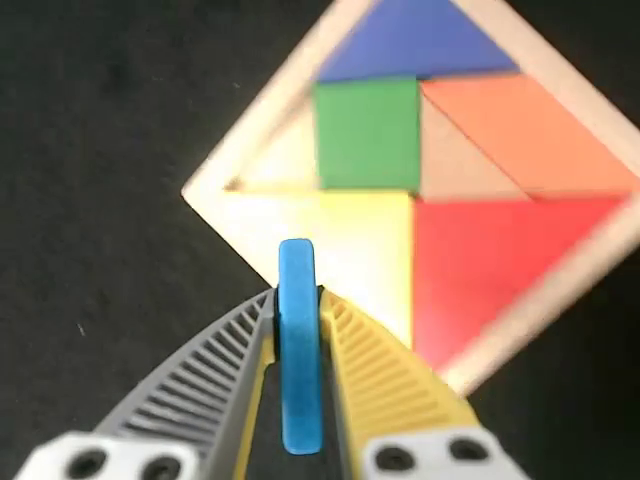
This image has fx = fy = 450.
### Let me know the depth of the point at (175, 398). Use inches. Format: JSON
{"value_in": 3}

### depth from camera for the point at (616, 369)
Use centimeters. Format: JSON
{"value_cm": 16}

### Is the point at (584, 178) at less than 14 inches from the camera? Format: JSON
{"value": true}

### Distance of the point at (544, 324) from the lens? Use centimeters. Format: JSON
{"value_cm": 16}

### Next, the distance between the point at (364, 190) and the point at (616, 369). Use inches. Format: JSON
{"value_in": 4}

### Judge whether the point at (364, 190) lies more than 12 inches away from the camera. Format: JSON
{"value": false}

